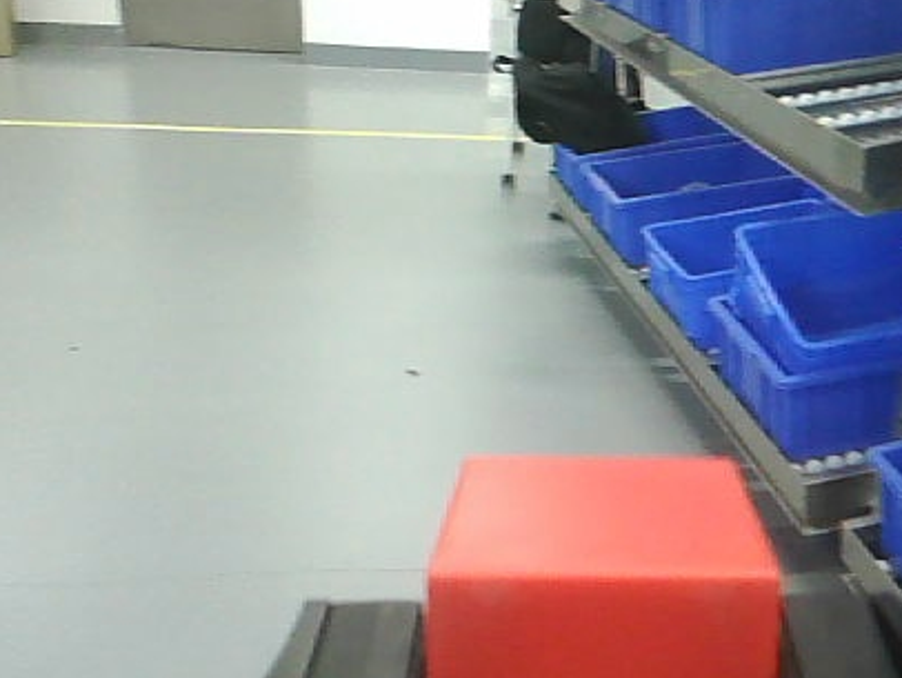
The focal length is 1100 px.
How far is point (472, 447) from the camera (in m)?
2.170
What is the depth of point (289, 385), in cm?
236.7
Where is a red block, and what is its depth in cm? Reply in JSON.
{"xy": [605, 621], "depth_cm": 10.3}
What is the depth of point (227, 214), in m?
3.366
